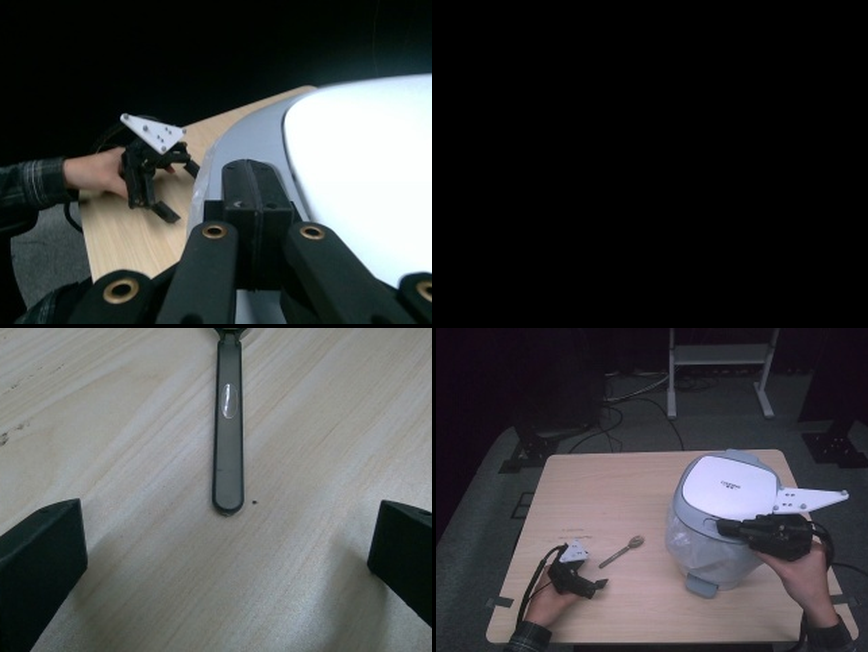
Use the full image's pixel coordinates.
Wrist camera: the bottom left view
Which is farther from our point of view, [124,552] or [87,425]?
[87,425]

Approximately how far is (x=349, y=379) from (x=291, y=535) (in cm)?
8.3

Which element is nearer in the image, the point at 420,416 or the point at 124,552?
the point at 124,552

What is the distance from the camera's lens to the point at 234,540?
0.339ft

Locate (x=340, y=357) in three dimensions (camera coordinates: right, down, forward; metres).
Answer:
(0.061, -0.065, 0.145)

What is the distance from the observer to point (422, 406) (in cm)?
13.4

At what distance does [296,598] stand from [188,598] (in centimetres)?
3.5

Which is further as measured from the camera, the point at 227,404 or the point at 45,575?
the point at 227,404

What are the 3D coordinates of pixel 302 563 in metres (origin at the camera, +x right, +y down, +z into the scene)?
(0.030, 0.025, 0.101)

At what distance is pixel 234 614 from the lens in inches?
3.66

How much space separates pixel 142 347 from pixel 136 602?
11.8cm

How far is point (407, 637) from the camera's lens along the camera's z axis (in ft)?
0.307

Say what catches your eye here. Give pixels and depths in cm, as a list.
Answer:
- spoon handle (228, 430): 11.9 cm

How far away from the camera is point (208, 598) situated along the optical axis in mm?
95

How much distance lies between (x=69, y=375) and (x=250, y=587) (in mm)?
122

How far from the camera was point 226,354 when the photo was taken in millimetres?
137

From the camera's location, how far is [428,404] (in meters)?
0.135

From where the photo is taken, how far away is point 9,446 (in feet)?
0.376
